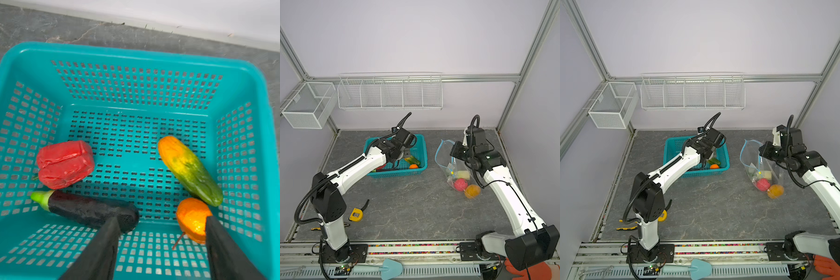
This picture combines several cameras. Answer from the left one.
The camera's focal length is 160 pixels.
(1) Is the red pepper @ column 65, row 164 positioned to the left or right of the gripper in this frame? Reply in plain English.
Solution: Relative to the end effector, the red pepper @ column 65, row 164 falls on the left.
(2) For alignment with the teal basket @ column 137, row 52, how should the TCP move across and up or down in its own frame (centimetres)? Reply in plain English.
Solution: Relative to where the gripper currently aims, the teal basket @ column 137, row 52 lies 2.6 centimeters to the left and 8.9 centimeters up.
(3) Can you tell how far the red pepper @ column 65, row 164 is from the camera (centimetres)? Reply in plain English.
Solution: The depth of the red pepper @ column 65, row 164 is 22.5 centimeters.
